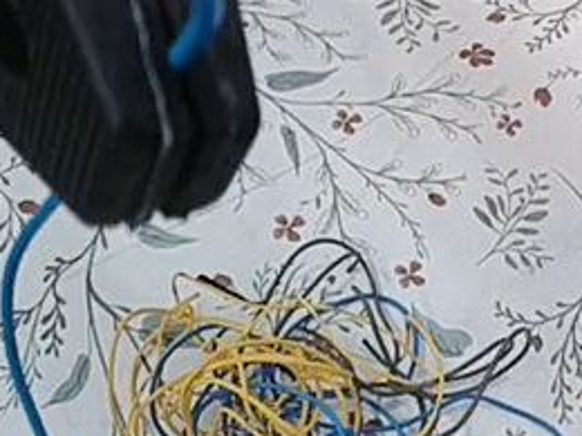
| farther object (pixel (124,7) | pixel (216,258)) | pixel (216,258) |
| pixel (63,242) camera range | 32.3 cm |
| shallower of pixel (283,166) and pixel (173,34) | pixel (173,34) |
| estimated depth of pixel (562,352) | 28.1 cm |
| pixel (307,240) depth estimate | 31.5 cm |
